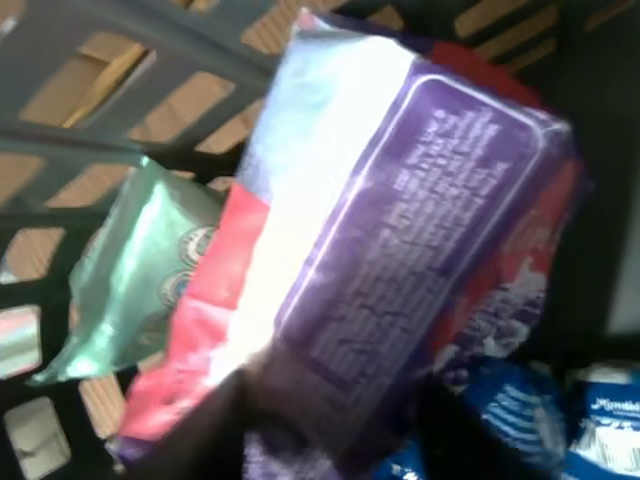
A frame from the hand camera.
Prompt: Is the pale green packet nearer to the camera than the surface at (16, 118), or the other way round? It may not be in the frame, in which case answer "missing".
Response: the surface at (16, 118)

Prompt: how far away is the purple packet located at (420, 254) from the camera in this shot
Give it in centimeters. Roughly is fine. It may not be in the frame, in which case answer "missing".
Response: about 7 centimeters

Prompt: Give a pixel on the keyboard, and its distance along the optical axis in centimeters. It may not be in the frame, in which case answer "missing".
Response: missing

